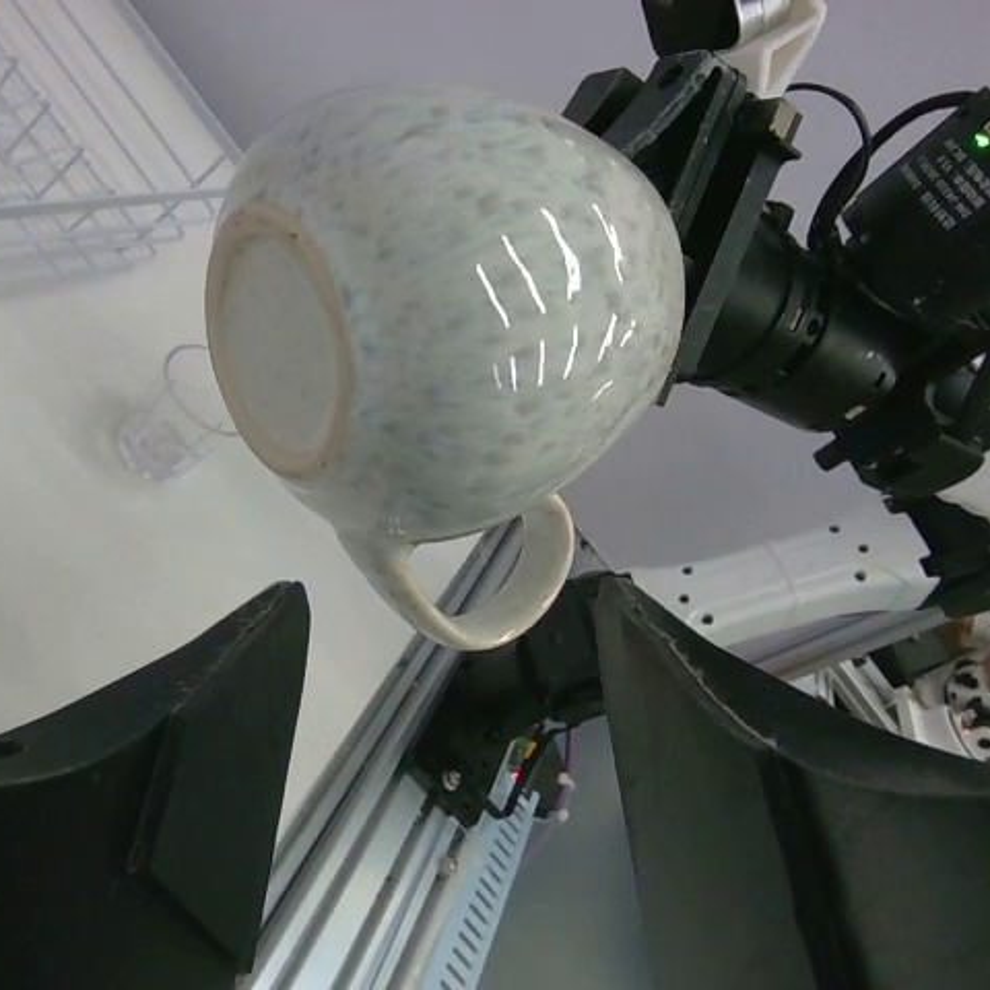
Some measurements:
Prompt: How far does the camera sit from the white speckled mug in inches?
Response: 5.2 inches

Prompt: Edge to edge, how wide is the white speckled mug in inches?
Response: 3.4 inches

